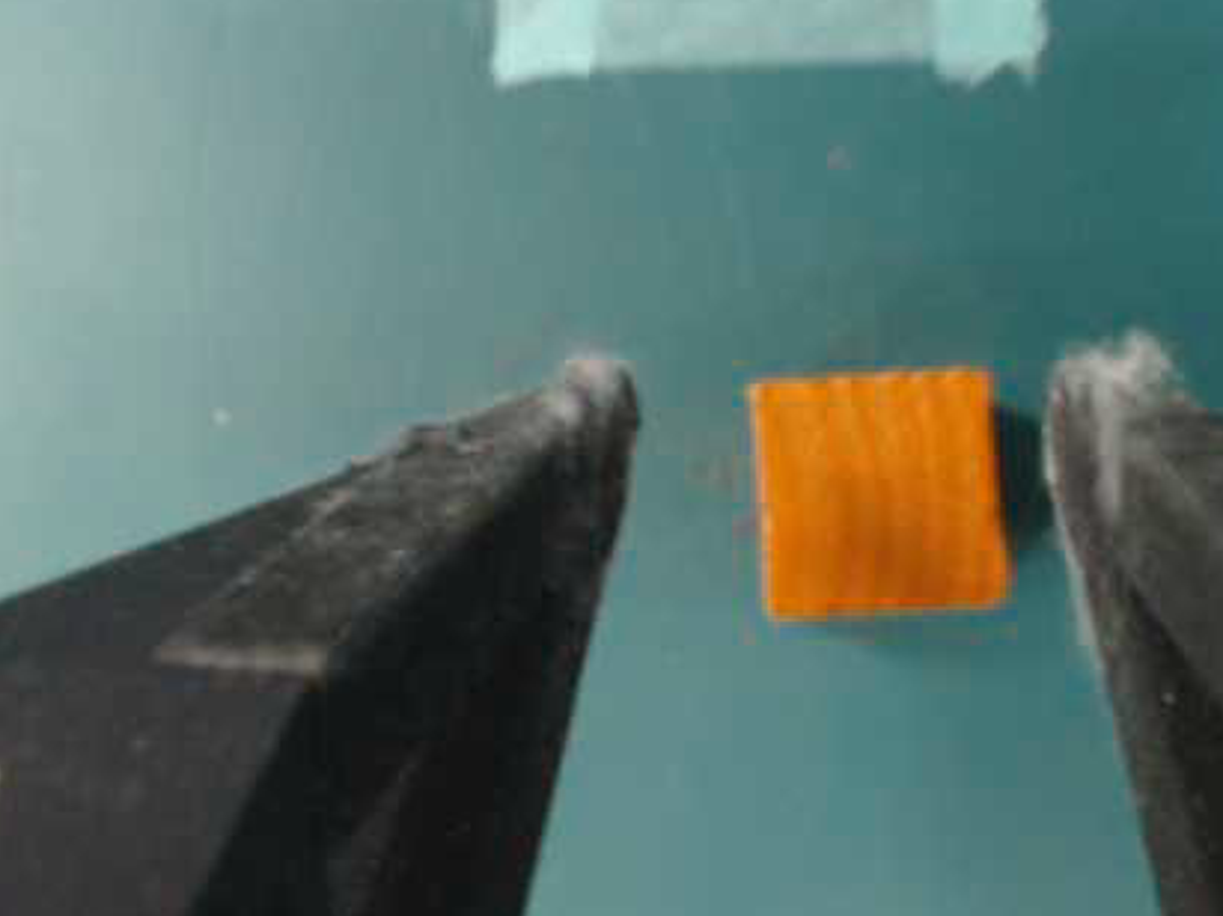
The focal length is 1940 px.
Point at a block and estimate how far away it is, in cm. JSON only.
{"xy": [876, 495], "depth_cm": 19.2}
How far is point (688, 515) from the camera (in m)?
0.221
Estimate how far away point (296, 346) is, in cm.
22.5
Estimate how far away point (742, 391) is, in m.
0.224
